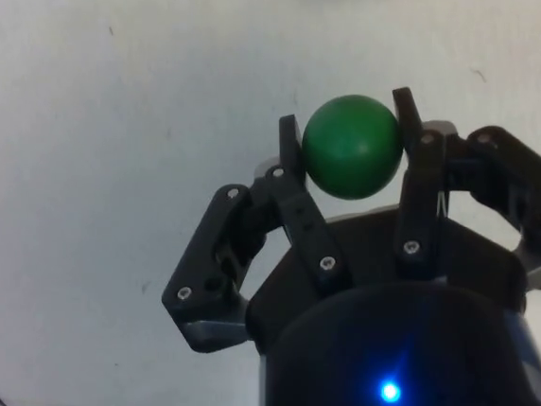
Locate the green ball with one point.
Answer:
[352, 145]

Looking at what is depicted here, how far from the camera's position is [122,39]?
0.392m

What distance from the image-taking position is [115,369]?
62.6 centimetres

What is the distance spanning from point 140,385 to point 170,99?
365 mm

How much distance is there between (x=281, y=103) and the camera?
421mm

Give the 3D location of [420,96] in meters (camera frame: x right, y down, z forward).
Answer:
(0.108, -0.077, 0.416)

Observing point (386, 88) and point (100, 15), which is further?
point (386, 88)

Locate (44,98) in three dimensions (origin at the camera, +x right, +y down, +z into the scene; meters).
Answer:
(-0.162, -0.075, 0.421)

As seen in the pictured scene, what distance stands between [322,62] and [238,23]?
2.51 inches

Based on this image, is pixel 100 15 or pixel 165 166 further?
pixel 165 166

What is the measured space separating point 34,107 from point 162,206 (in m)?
0.123

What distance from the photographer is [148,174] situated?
462 mm

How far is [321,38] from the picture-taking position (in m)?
0.390

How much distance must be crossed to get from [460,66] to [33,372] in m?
0.530

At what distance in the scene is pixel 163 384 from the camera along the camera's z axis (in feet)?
2.115

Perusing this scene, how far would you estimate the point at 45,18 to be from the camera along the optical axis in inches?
15.09

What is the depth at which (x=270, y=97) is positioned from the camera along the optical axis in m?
0.418

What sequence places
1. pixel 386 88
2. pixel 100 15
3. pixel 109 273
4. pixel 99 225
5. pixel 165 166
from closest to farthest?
1. pixel 100 15
2. pixel 386 88
3. pixel 165 166
4. pixel 99 225
5. pixel 109 273
